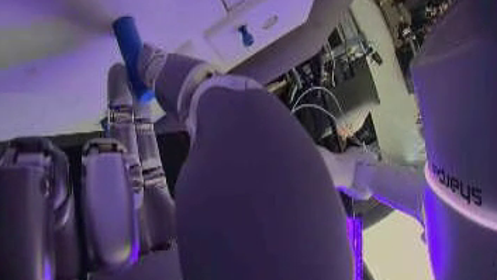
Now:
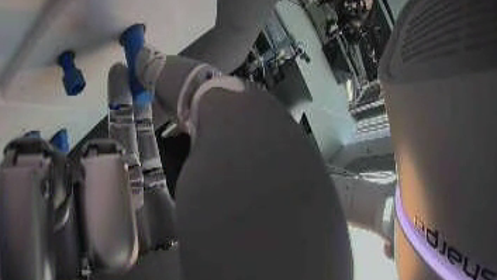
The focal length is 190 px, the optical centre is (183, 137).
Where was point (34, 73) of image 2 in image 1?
[225, 29]
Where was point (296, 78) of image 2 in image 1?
[365, 77]
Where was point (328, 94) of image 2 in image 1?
[397, 101]
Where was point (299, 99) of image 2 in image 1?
[366, 99]
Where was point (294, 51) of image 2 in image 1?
[365, 49]
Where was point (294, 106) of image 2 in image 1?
[361, 106]
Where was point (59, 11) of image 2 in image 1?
[252, 4]
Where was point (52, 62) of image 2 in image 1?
[235, 26]
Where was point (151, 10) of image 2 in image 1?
[280, 9]
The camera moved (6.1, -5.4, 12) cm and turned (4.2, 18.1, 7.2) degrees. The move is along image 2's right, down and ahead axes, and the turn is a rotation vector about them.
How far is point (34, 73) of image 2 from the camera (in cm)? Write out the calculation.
Match in image 1: (225, 29)
Lens distortion: too large to triangulate
Depth ≈ 9.2 cm
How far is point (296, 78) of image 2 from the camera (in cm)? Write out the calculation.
Match in image 1: (365, 77)
Lens distortion: too large to triangulate
Depth ≈ 138.7 cm
